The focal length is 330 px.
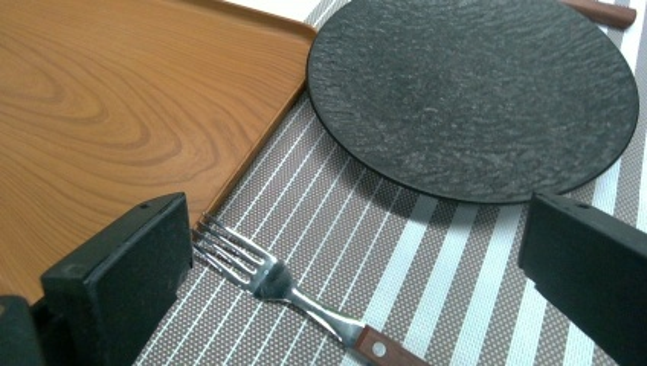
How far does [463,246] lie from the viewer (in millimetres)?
185

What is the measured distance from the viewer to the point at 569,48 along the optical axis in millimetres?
228

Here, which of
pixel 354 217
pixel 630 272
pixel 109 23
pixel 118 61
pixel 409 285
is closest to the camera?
pixel 630 272

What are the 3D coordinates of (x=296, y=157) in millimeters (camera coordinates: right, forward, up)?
(-17, 221, 16)

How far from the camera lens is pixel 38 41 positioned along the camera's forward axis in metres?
0.295

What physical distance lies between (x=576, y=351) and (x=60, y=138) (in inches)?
13.38

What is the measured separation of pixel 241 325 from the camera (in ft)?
0.564

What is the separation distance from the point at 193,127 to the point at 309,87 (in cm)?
8.8

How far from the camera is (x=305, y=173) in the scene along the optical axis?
215 mm

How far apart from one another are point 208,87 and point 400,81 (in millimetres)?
145

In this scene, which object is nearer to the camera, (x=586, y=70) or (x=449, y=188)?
(x=449, y=188)

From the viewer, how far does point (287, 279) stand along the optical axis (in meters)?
0.178

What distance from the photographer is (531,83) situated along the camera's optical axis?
22.3 centimetres

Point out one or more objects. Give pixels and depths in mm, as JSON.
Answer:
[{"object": "striped placemat", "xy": [426, 267], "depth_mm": 181}, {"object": "wooden tray", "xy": [115, 115], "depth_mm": 246}]

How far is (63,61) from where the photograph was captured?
280 mm

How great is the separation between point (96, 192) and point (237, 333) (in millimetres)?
132

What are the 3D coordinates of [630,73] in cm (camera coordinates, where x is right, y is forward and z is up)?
(19.3, 20.7, 6.8)

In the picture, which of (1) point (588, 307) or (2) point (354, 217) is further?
(2) point (354, 217)
